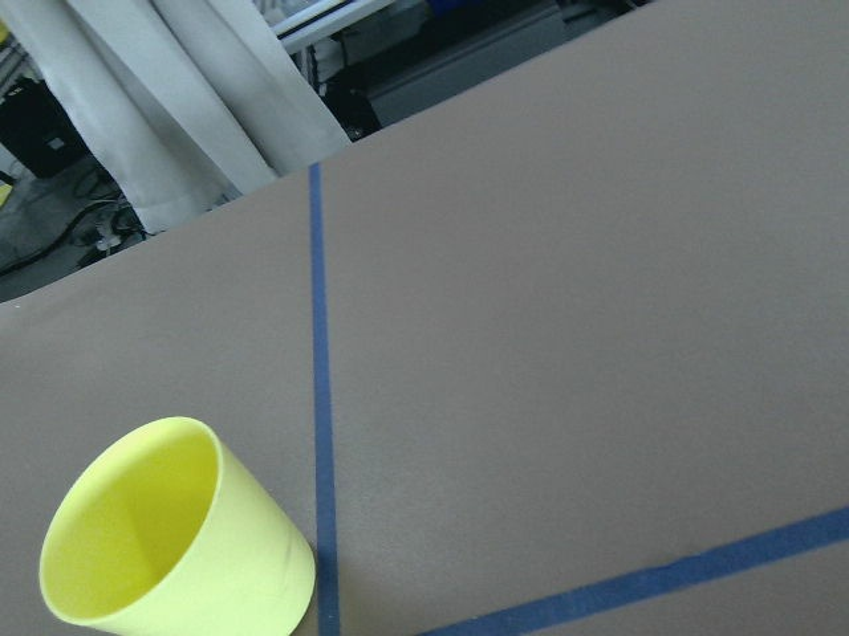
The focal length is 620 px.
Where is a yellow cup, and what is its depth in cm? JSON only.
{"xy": [169, 543], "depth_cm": 26.8}
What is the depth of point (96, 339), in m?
0.448
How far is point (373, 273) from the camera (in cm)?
36.9
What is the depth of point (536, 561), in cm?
23.5
